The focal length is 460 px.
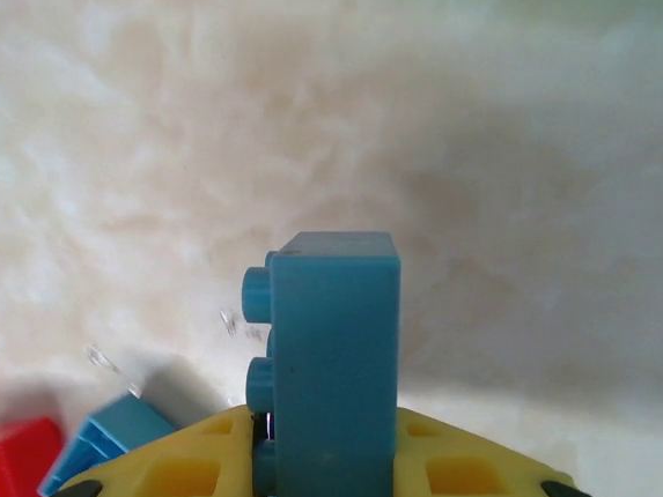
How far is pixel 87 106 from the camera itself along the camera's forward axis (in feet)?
0.473

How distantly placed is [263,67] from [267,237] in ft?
0.163

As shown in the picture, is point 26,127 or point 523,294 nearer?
point 523,294

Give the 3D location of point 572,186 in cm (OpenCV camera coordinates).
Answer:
(6.3, -1.6, 12.0)

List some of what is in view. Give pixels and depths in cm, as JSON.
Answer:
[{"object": "blue brick", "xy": [332, 348], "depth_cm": 6.7}]

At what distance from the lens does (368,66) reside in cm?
12.8

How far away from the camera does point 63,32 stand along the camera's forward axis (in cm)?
14.4

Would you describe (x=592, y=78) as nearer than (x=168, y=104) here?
Yes

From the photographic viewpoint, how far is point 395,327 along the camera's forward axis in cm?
6.7

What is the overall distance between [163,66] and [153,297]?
0.072 metres

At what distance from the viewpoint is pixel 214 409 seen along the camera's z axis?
0.142 metres

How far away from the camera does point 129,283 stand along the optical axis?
14.5 cm

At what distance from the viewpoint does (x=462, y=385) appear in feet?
0.419

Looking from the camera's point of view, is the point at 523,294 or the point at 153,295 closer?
the point at 523,294

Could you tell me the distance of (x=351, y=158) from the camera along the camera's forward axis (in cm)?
13.0

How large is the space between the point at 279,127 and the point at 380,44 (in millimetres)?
36

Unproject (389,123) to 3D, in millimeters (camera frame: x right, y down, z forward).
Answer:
(16, -35, 127)

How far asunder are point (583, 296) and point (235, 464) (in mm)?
99
